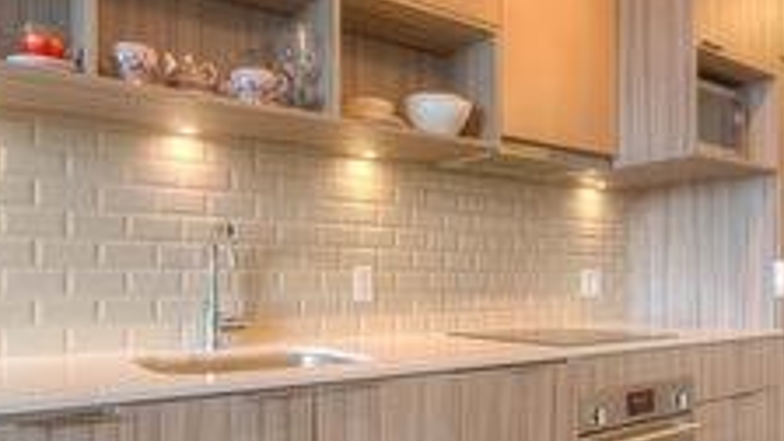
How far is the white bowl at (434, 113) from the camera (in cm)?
205.8
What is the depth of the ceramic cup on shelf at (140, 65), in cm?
158.0
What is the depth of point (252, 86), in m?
1.756
